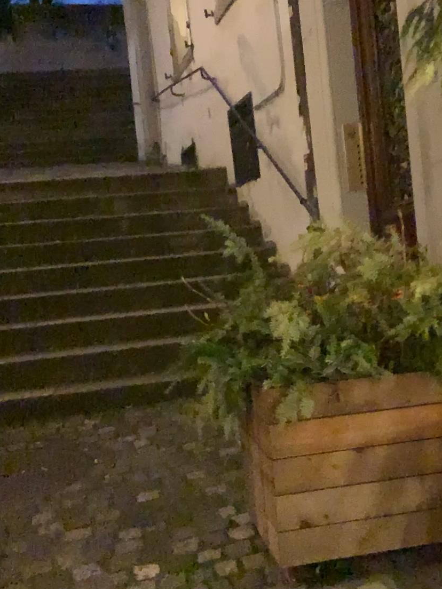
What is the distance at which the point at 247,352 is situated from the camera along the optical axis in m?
2.43

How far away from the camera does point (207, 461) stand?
353 cm

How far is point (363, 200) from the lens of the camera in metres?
4.01

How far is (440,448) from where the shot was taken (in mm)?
2318

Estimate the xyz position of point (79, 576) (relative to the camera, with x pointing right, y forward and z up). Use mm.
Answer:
(-421, 2612, -847)

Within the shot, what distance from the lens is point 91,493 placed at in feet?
10.9

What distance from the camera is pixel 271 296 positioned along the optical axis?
8.13 feet

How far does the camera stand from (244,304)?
2457 millimetres

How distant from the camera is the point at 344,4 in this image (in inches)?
160

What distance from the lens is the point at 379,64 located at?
12.3 ft

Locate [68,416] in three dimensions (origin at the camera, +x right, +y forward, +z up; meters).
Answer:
(-0.79, 4.49, -0.63)

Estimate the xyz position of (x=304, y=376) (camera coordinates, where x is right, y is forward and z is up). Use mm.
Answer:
(222, 2277, -220)
